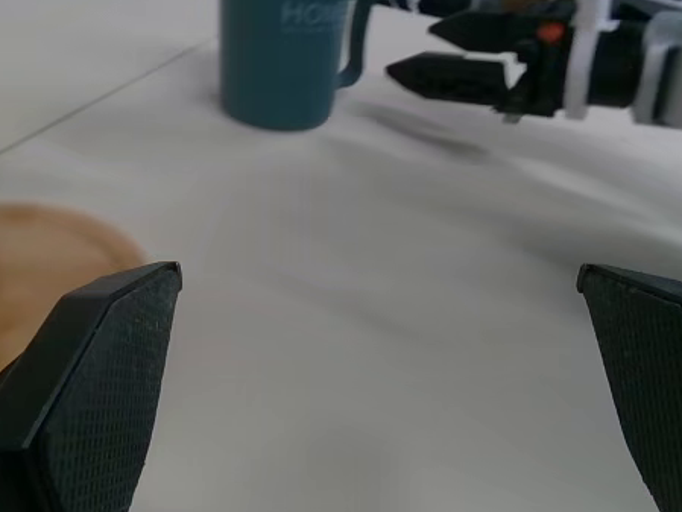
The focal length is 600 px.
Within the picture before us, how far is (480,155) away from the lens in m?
0.390

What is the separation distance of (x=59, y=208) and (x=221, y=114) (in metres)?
0.140

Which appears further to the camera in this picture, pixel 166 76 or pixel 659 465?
pixel 166 76

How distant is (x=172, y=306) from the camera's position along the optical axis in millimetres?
100

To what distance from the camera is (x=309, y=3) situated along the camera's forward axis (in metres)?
0.333

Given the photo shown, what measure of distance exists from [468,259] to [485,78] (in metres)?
0.131

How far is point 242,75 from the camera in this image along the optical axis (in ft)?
1.173

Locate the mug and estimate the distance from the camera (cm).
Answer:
(286, 34), 33.8 cm

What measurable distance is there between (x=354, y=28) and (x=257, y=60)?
8.8 centimetres

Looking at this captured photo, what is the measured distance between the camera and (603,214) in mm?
351

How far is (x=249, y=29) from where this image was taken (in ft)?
1.112

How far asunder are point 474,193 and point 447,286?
0.303ft

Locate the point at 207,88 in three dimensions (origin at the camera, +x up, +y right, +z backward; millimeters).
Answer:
(117, -93, -415)

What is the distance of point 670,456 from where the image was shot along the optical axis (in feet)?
0.250

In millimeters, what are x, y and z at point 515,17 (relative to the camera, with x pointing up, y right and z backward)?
(142, 103, -354)

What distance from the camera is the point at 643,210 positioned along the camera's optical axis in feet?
1.196

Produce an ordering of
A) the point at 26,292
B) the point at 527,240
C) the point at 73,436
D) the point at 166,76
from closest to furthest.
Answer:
1. the point at 73,436
2. the point at 26,292
3. the point at 527,240
4. the point at 166,76

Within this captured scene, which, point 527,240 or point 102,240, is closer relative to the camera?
point 102,240
